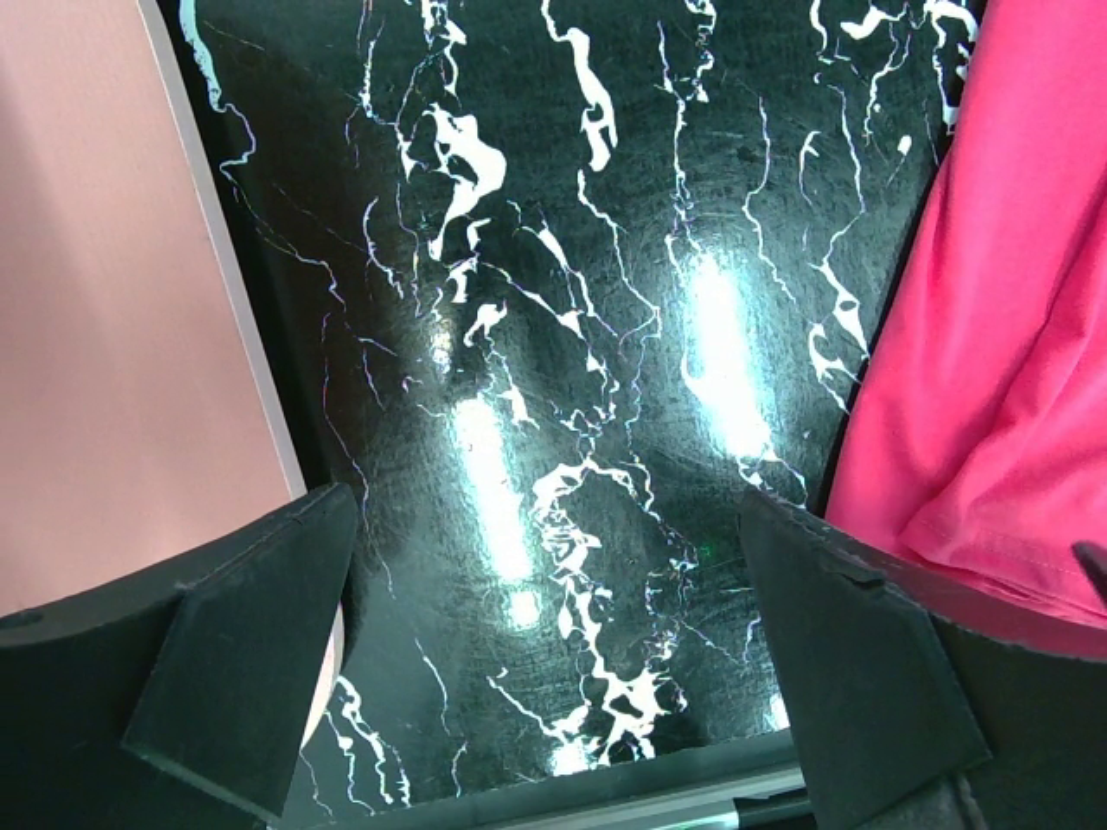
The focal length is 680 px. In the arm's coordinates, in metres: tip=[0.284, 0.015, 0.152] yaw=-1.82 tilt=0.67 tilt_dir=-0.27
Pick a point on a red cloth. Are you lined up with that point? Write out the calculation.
Red cloth: at (974, 466)
Where the gripper would land if lowered straight down: (545, 400)
Gap right in the image ≈ 0.180 m
Gap up in the image ≈ -0.023 m
Image right, in the arm's axes = (cos(yaw), sin(yaw)) = (cos(-1.82), sin(-1.82)) = (-0.247, -0.969)
Image up, in the arm's axes = (-sin(yaw), cos(yaw)) = (0.969, -0.247)
Move = gap right × image right + gap up × image up = 0.180 × (-0.247, -0.969) + (-0.023) × (0.969, -0.247) = (-0.067, -0.169) m
Goal = tip + move = (0.284, 0.015) + (-0.067, -0.169) = (0.217, -0.154) m
Length of the move = √((-0.067)² + (-0.169)²) = 0.182 m
Lined up (within 0.02 m)? 0.182 ≥ 0.02, so no
